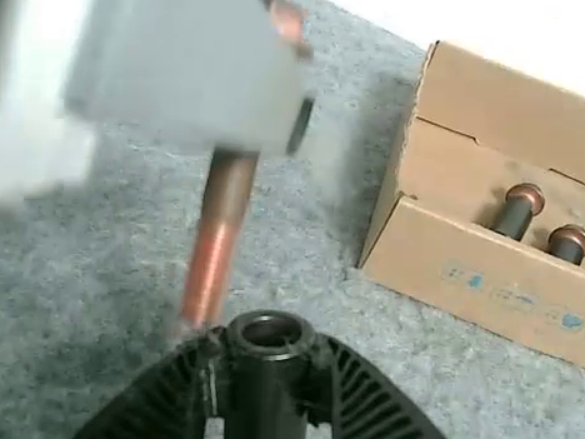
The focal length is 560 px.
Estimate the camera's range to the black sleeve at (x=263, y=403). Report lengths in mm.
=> It's roughly 112 mm from the lens.
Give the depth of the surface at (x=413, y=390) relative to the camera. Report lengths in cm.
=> Estimated at 22.3 cm.
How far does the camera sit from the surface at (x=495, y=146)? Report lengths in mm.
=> About 366 mm from the camera.
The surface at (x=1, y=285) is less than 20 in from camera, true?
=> Yes.
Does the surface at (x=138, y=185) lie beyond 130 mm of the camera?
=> Yes.
